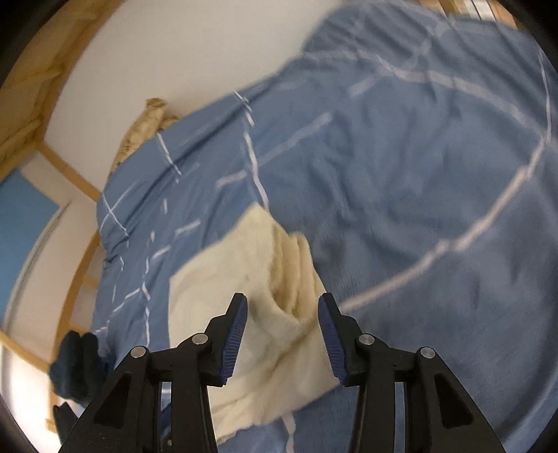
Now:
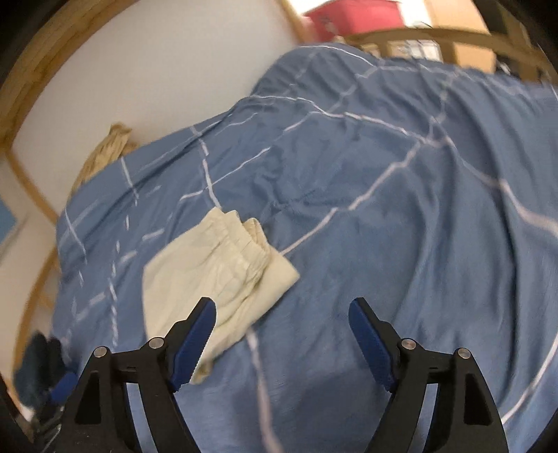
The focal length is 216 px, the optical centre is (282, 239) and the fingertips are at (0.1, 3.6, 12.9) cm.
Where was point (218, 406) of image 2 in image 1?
out of view
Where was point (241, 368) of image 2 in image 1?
[272, 448]
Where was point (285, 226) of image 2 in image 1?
[360, 258]
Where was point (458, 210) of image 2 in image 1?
out of view
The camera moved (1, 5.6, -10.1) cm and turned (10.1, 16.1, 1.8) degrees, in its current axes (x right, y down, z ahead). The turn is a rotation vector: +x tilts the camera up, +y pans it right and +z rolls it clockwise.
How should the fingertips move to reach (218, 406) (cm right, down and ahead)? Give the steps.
In image 1: out of view, so can't triangulate
Depth ≈ 14.8 cm
Right of the camera ≈ -5.9 cm
Down from the camera ≈ 15.4 cm
Offset = (right, down, depth) − fingertips = (-5.9, 15.4, 14.8) − (0.1, 3.6, 12.9) = (-6.0, 11.8, 1.9) cm
Between the fingers? no
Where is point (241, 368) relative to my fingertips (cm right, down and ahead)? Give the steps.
In image 1: (272, 448)
Lens distortion: too large to triangulate
Depth ≈ 17.2 cm
Right of the camera ≈ -3.8 cm
Down from the camera ≈ 12.0 cm
Offset = (right, down, depth) − fingertips = (-3.8, 12.0, 17.2) − (0.1, 3.6, 12.9) = (-3.9, 8.4, 4.3) cm
Between the fingers? no
